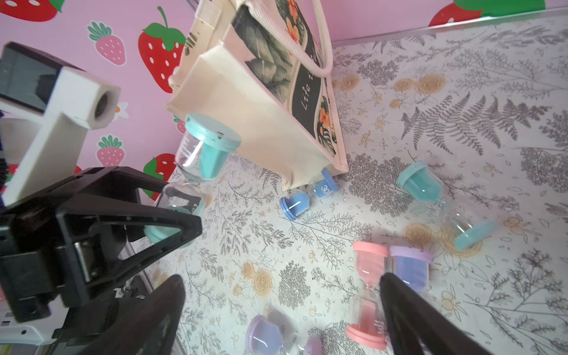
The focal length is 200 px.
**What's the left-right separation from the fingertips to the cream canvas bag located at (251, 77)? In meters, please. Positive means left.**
0.031

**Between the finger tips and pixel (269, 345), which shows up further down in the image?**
pixel (269, 345)

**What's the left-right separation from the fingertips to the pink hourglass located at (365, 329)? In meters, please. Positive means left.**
-0.095

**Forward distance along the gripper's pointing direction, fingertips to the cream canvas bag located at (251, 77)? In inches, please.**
6.3

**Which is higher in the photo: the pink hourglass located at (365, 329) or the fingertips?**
the fingertips

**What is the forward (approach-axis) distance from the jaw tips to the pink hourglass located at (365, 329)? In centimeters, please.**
6.6

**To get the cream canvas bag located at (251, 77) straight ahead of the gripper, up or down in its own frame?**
up

